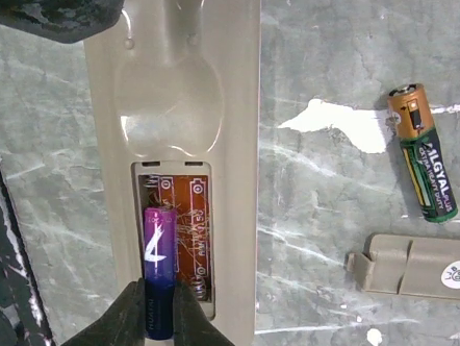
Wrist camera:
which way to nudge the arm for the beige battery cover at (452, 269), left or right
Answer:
Right, that's it.
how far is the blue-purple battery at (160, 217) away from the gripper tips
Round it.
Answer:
1 inch.
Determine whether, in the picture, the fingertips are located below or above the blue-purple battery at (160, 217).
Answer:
The fingertips appear below the blue-purple battery at (160, 217) in the picture.
